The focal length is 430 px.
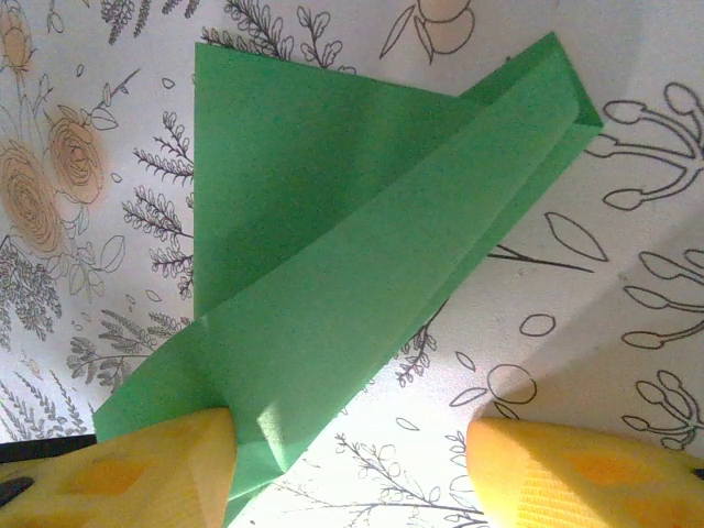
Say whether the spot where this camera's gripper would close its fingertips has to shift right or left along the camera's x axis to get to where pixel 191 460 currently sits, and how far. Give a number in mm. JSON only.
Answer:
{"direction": "left", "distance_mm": 28}

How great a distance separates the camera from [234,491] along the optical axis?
0.10 meters

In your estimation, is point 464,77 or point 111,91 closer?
point 464,77

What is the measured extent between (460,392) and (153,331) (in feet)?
0.34

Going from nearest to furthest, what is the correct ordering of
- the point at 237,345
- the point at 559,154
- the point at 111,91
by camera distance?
the point at 559,154 < the point at 237,345 < the point at 111,91

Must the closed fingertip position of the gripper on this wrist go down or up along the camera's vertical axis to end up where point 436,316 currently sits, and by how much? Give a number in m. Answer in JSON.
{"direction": "up", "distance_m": 0.025}

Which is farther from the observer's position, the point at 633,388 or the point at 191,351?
the point at 191,351

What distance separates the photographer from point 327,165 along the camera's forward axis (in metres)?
0.09

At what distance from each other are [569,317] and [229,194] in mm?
76

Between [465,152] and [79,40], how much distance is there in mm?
111

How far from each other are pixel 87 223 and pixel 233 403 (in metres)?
0.09

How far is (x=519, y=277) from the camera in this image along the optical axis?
0.07m

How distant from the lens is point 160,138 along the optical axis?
0.11 meters

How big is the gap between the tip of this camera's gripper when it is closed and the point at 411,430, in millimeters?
13

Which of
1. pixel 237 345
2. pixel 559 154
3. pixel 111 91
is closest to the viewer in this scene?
pixel 559 154

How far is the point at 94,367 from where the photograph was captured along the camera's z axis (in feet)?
0.56

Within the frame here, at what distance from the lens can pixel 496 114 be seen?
0.06 m

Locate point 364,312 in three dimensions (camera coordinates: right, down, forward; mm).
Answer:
(2, 10, 84)

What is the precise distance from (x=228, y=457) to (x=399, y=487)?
44mm

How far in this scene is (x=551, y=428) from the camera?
3.06 inches

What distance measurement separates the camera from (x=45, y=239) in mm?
158

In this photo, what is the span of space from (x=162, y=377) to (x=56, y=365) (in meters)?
0.12

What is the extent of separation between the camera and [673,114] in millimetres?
58

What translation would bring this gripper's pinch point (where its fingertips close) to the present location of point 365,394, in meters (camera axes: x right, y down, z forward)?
(0.001, -0.005, 0.009)

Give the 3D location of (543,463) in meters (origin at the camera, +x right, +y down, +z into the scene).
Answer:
(0.030, 0.031, 0.067)

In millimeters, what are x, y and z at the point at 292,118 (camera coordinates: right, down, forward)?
(-13, -29, 86)

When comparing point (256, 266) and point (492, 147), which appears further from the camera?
point (256, 266)
